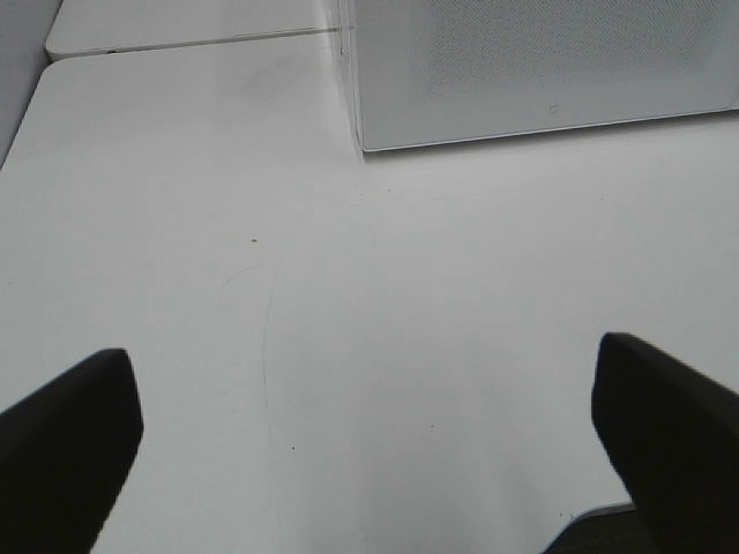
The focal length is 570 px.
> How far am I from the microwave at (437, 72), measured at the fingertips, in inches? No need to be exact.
15 in.
